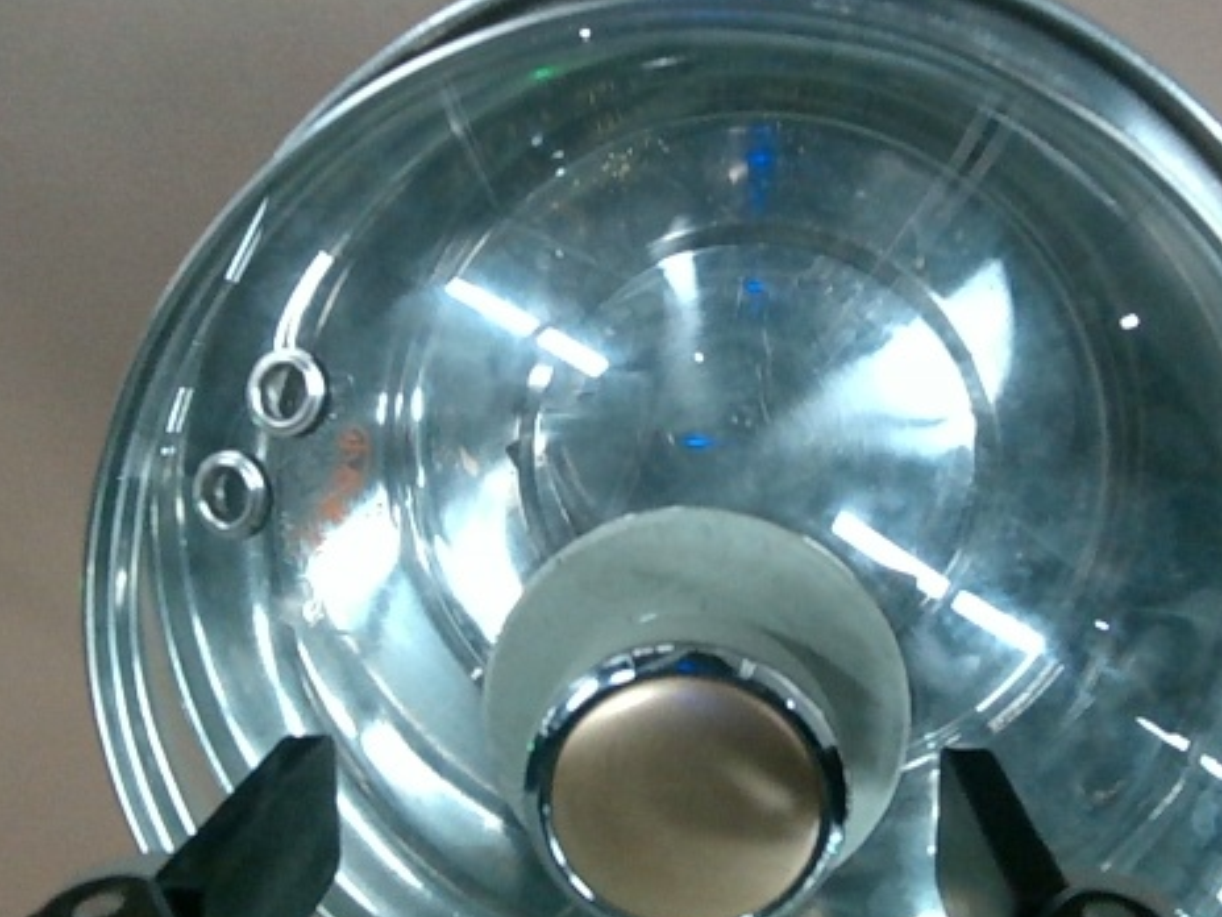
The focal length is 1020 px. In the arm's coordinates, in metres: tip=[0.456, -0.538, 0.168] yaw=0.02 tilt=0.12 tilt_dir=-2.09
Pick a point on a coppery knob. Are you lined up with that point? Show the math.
Coppery knob: pixel (691, 786)
Going straight down, the gripper lands at: (639, 800)
Error right in the picture ~ 0.011 m
Error up in the picture ~ 0.021 m
Picture right, in the arm's axes = (cos(yaw), sin(yaw)) = (cos(0.02), sin(0.02)) = (1.000, 0.020)
Picture up, in the arm's axes = (-sin(yaw), cos(yaw)) = (-0.020, 1.000)
Move = error right * picture right + error up * picture up = 0.011 * (1.000, 0.020) + 0.021 * (-0.020, 1.000) = (0.011, 0.021) m
Goal = tip + move = (0.456, -0.538) + (0.011, 0.021) = (0.467, -0.517) m
Length of the move = sqrt(0.011**2 + 0.021**2) = 0.024 m
Lined up (within 0.02 m)? 0.024 >= 0.02, so no
